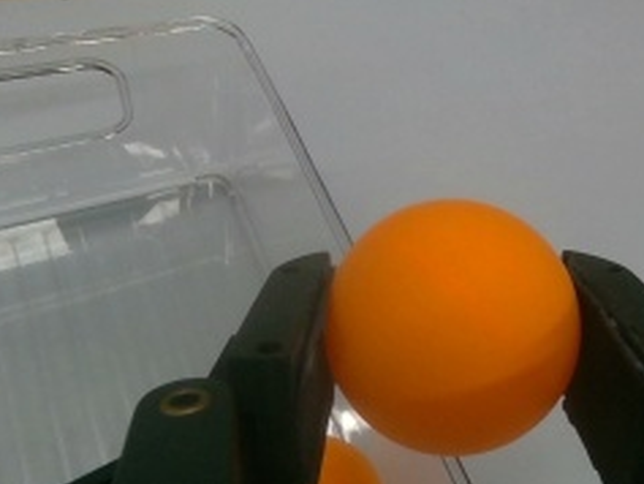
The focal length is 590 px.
**Checking: how far is the point at 430,197 from my camera right now?
1. 26.0 centimeters
2. 42.6 centimeters
3. 69.7 centimeters**
1

**what is distance between the point at 501,398 and the point at 52,270
1. 6.3 centimeters
2. 33.3 centimeters
3. 11.0 centimeters
4. 19.1 centimeters**
4

**Between the point at 430,197 and the point at 134,14, what's the distance?
1. 16.3 centimeters
2. 7.5 centimeters**
1

**The point at 134,14 is how far from the camera?
1. 48.5 centimeters
2. 29.0 centimeters**
2

**I need the actual distance from the point at 96,346 to the point at 466,411, not the on-screen one.
1. 16.8 centimeters
2. 10.8 centimeters**
1

**Checking: how far is the point at 501,398 from my camera right now?
1. 12.3 centimeters
2. 6.8 centimeters
3. 22.1 centimeters
4. 3.8 centimeters**
2

**What's the z-distance of the point at 466,411 from the camera?
1. 11.4 centimeters
2. 6.9 centimeters
3. 18.8 centimeters
4. 4.2 centimeters**
2

